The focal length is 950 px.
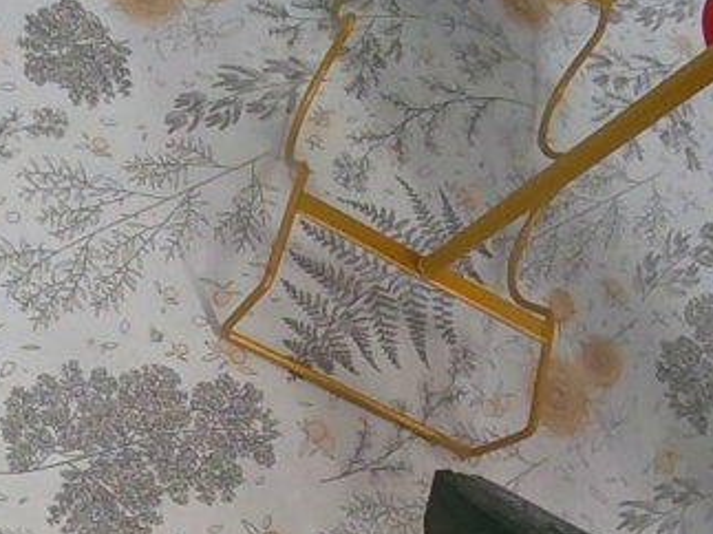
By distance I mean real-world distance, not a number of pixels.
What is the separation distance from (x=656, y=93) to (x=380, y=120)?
0.740 feet

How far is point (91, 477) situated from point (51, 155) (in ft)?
0.522

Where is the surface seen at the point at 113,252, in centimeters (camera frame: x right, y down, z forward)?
(-11.7, -0.7, 44.7)

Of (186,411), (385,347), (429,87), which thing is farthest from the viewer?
(429,87)

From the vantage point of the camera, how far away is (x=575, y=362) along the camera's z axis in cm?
56.6

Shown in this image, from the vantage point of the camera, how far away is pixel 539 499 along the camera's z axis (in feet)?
1.689

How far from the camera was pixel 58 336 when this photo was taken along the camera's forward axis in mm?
416

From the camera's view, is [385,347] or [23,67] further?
[385,347]

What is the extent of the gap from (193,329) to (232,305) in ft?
0.085

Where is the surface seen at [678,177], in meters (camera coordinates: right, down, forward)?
(0.202, -0.055, 0.673)

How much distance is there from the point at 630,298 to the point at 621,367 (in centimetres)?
4.7

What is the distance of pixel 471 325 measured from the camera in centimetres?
53.9

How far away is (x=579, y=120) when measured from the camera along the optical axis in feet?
2.121

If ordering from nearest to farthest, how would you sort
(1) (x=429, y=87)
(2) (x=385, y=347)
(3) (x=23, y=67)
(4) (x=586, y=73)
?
(3) (x=23, y=67) < (2) (x=385, y=347) < (1) (x=429, y=87) < (4) (x=586, y=73)

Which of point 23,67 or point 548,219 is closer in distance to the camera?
point 23,67

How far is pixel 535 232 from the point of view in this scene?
1.936 ft

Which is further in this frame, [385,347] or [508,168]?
[508,168]

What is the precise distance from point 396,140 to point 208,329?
0.174 meters

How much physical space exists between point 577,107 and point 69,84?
33.1cm

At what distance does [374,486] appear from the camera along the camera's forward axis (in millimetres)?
468

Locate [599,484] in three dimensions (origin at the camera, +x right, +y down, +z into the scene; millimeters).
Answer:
(129, 120, 540)

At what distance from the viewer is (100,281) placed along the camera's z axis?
1.434 feet

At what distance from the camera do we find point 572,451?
54.0cm
